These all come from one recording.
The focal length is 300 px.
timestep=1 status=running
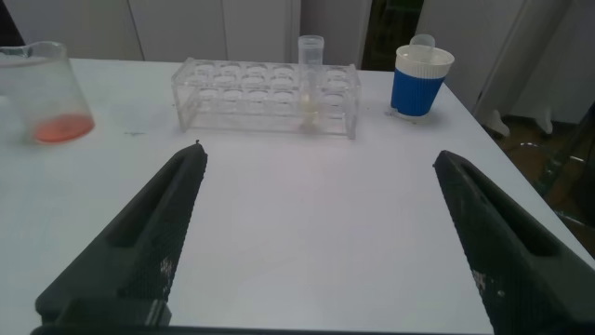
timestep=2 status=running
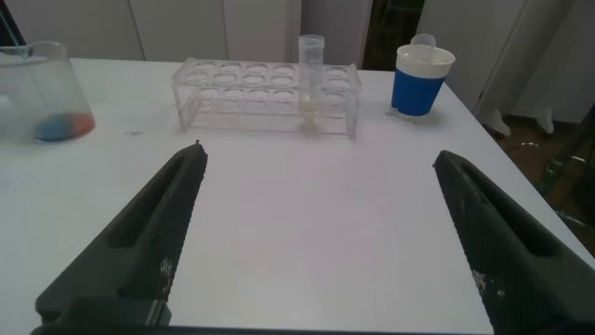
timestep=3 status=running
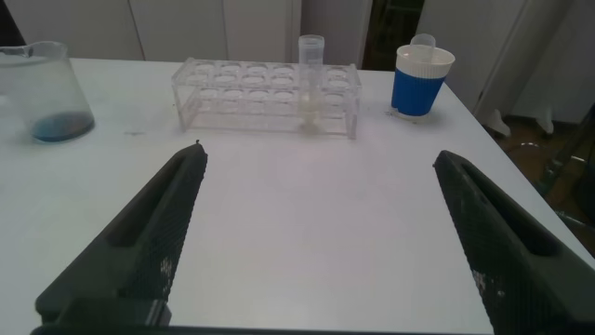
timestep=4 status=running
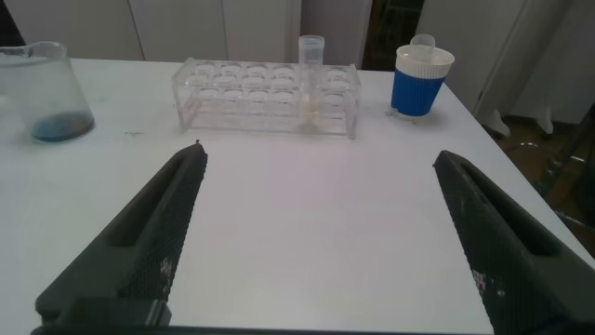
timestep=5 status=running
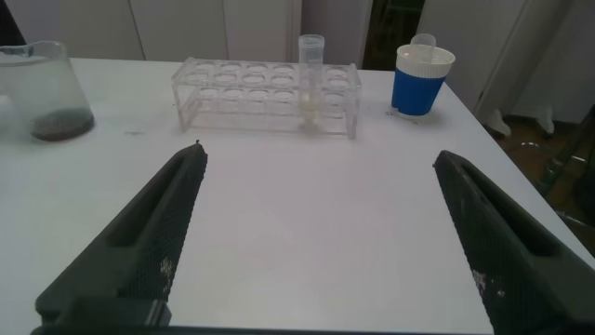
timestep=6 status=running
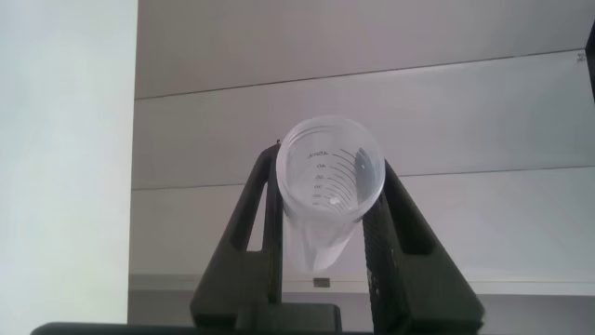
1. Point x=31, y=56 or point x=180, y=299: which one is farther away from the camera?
point x=180, y=299
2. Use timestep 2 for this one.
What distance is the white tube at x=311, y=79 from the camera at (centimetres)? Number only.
38
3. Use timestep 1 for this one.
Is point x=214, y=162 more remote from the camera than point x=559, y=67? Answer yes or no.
no
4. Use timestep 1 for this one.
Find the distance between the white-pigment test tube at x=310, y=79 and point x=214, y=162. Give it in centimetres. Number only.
16
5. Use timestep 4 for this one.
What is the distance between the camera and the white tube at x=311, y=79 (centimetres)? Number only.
38
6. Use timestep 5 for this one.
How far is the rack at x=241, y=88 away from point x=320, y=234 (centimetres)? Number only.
21
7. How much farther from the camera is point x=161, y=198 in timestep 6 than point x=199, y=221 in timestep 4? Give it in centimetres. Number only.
88
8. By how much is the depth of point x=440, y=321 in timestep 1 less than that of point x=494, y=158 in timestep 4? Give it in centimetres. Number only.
16
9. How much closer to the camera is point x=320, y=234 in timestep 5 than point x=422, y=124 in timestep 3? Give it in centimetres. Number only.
16
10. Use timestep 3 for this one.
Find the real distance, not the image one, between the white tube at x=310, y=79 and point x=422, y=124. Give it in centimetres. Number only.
19
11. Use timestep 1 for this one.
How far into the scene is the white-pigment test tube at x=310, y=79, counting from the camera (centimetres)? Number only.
38
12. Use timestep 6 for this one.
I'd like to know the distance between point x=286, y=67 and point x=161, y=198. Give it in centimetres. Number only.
71
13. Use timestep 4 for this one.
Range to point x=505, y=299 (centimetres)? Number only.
8
